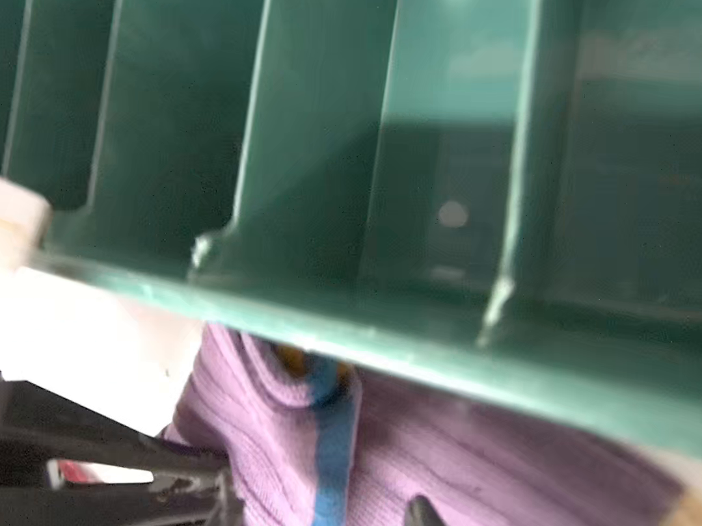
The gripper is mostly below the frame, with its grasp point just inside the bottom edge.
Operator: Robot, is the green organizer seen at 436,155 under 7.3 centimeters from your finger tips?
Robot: no
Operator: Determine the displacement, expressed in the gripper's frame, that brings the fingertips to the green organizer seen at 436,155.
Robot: right: 3.9 centimeters; up: 5.4 centimeters; forward: 7.9 centimeters
